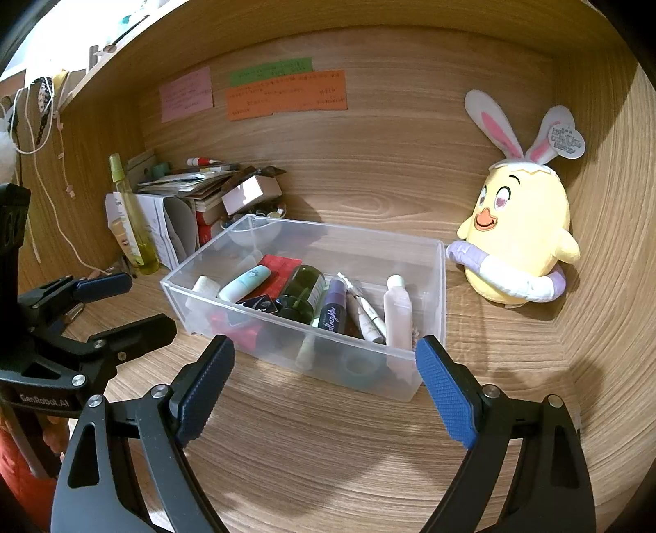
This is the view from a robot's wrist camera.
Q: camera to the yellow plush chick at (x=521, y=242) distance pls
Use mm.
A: Roughly 198 mm.
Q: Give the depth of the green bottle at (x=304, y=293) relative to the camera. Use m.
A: Roughly 0.254 m.
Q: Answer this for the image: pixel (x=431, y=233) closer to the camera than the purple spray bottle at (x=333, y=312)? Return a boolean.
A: False
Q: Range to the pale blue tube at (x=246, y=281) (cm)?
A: Roughly 26.5 cm.
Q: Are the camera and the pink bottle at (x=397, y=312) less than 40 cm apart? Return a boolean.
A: True
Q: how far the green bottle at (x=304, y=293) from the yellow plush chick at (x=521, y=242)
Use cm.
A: Roughly 23.3 cm.
